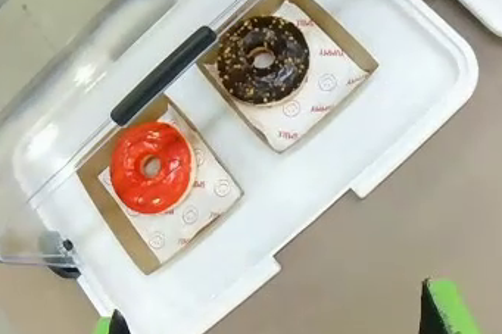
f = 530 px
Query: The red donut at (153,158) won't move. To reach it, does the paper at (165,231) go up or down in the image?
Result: up
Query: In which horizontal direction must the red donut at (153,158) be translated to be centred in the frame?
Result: right
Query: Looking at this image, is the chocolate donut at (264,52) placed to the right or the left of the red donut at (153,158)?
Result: right
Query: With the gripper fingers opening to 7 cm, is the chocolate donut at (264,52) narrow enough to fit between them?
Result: no
